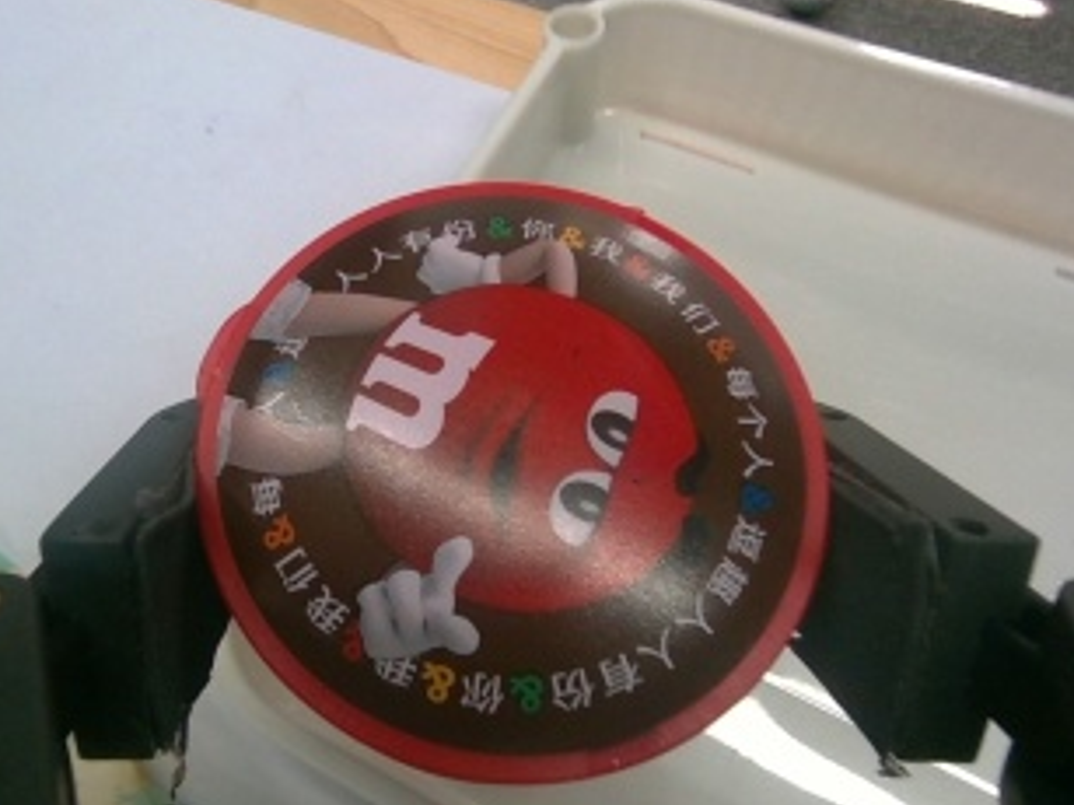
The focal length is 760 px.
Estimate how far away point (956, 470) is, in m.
0.180
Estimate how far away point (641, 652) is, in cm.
7.3
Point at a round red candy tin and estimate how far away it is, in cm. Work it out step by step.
Location: (516, 463)
Edge pixels: (201, 483), (823, 483)
Span in pixels = 823 − 201 = 622 px
Real span ≈ 6.4 cm
Distance from the camera = focal length × real span / span in pixels = 760 × 6.4 / 622 = 7.8 cm
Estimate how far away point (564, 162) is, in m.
0.227
